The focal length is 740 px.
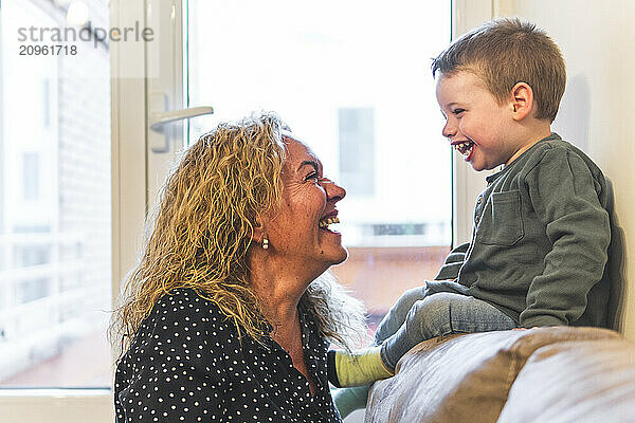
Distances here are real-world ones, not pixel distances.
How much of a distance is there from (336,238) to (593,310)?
1.62 ft

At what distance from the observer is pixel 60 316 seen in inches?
80.5

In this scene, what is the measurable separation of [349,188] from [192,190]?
27.7 inches

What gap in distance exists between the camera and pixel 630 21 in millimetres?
1129

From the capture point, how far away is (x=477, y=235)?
4.68 feet

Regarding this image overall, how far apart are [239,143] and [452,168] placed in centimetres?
77

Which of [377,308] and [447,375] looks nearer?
[447,375]

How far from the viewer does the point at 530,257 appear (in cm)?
133

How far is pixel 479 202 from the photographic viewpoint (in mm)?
1487

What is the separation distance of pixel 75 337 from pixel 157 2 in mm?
944

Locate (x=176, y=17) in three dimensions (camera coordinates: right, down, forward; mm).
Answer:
(-382, -525, 2002)

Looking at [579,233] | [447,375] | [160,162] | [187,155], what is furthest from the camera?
[160,162]

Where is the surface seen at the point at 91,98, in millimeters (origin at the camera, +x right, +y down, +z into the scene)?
(-617, -308, 2023)

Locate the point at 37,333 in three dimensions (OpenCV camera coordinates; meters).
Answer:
(-0.77, 0.34, 2.04)

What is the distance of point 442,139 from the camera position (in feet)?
6.59

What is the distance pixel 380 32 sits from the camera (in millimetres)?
2014

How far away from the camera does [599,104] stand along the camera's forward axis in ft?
4.30

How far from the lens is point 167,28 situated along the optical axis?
200 cm

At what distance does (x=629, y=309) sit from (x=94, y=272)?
1404 millimetres

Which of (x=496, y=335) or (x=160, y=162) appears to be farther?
(x=160, y=162)

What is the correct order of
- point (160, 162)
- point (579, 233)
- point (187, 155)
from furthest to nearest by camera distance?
point (160, 162) → point (187, 155) → point (579, 233)

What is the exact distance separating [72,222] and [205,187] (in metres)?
0.80

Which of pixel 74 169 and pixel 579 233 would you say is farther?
pixel 74 169
